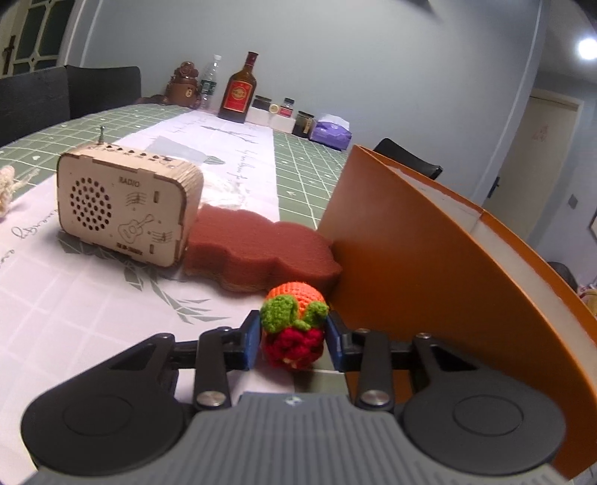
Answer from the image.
When you look at this picture and think about how far things are from the camera, which would you say is nearer, the spot at pixel (392, 307) or the spot at pixel (334, 163)? Answer in a sentence.

Depth-wise, of the spot at pixel (392, 307) and the spot at pixel (334, 163), the nearer is the spot at pixel (392, 307).

What's the range from the camera to the spot at pixel (455, 366)? Answer in a sentence.

The distance from the camera to the spot at pixel (455, 366) is 2.8 inches.

How far from the camera would you say the spot at pixel (149, 149) is? Answer in a sentence.

The z-distance from the camera to the spot at pixel (149, 149) is 15.0 inches.

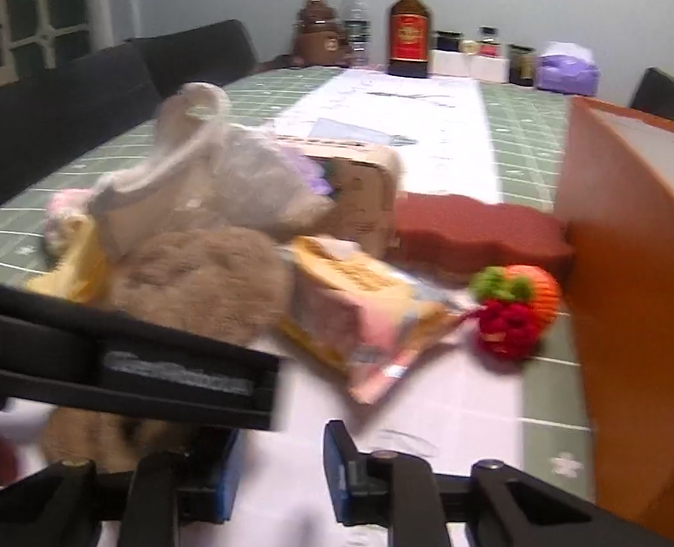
When you look at this picture and think about how far things are from the camera, which would you say is nearer, the spot at pixel (320, 39) or the spot at pixel (256, 208)? Answer in a sentence.

Depth-wise, of the spot at pixel (320, 39) and the spot at pixel (256, 208), the nearer is the spot at pixel (256, 208).

What's the range from the camera to the spot at pixel (212, 215)? Answer in a sentence.

The distance from the camera to the spot at pixel (212, 215) is 10.8 inches.

How far from the camera would you say the spot at pixel (584, 122) is? Answer in a sentence.

The z-distance from the camera to the spot at pixel (584, 122) is 11.3 inches.

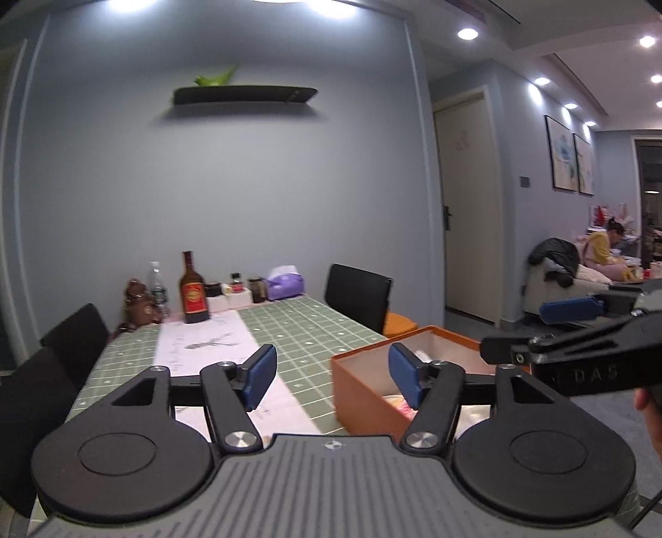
When you look at this picture and think about how far things are from the camera, which would you say is nearer, the spot at pixel (208, 402) or the spot at pixel (92, 234)? Answer in a sentence.

Depth-wise, of the spot at pixel (208, 402) and the spot at pixel (92, 234), the nearer is the spot at pixel (208, 402).

What's the range from the camera to the spot at pixel (583, 218)? Answer in a sentence.

The distance from the camera to the spot at pixel (583, 218) is 111.9 inches.

How far from the camera would you say the spot at pixel (109, 279) is? Answer in a sentence.

The z-distance from the camera to the spot at pixel (109, 279) is 38.8 inches.

